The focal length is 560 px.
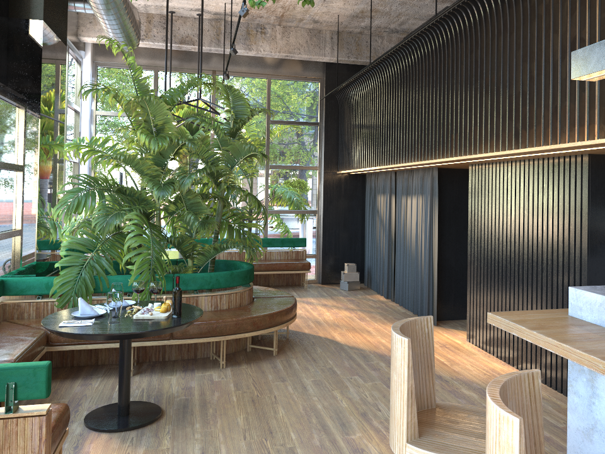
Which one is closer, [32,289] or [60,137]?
[32,289]

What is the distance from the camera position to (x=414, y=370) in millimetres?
2521

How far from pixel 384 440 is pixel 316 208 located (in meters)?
6.73

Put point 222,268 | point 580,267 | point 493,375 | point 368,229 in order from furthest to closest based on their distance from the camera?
1. point 368,229
2. point 222,268
3. point 493,375
4. point 580,267

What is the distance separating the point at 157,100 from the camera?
595 cm

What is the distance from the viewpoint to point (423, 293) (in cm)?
742

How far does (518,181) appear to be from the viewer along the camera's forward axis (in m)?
5.28

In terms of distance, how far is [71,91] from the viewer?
8.86m

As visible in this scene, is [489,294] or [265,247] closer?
[489,294]

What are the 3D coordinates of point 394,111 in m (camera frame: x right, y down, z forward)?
(1.21, -1.53, 7.27)

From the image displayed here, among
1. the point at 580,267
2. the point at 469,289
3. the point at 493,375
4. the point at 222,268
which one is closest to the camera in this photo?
the point at 580,267

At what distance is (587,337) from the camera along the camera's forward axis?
2.46m

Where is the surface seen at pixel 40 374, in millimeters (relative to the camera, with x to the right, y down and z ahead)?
(-1228, 690, 2829)

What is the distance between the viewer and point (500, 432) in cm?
149

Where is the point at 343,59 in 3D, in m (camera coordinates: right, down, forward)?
(0.69, -2.88, 9.44)

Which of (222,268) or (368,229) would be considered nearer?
(222,268)

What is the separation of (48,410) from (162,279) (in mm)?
2836

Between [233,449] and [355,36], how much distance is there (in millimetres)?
7452

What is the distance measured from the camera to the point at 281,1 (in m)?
7.98

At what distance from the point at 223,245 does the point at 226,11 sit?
4.22m

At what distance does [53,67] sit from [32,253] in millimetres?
1916

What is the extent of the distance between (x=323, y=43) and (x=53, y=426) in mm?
7674

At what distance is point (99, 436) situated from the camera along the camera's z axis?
13.3 ft
